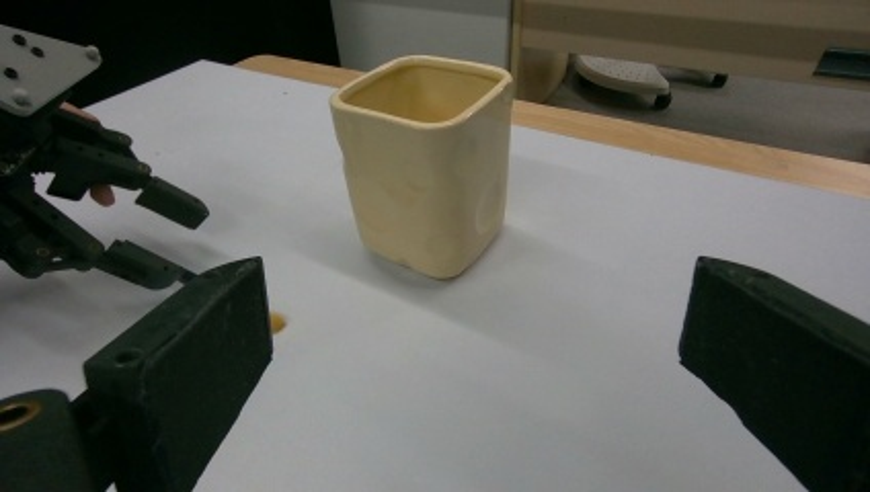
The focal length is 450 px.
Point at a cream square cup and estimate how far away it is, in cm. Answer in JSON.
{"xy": [440, 136], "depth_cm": 21.0}
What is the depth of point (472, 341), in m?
0.246
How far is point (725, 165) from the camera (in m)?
0.389
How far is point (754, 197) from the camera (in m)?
0.325
